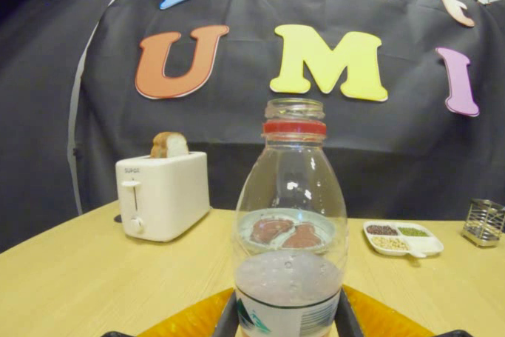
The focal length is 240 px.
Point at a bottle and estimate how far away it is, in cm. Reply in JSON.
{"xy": [290, 230], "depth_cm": 10.0}
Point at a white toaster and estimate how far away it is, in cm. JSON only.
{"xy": [162, 182], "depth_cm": 38.3}
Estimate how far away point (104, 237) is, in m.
0.37
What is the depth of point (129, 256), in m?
0.32
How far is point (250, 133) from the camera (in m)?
0.65
